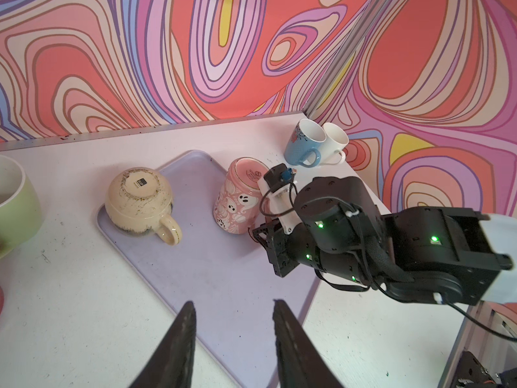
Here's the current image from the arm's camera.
1. In this gripper-camera view, which is closer to the fingertips: the lilac tray @ (225, 269) or the cream mug @ (140, 198)?
The cream mug.
2. Vertically in the frame, which direction is the pink ghost-patterned mug @ (237, 198) from the lilac tray @ (225, 269): down or up?
Up.
3. In terms of the image's left and right, which way does the cream mug @ (140, 198) go to reach the pink ghost-patterned mug @ (237, 198)?
Right.
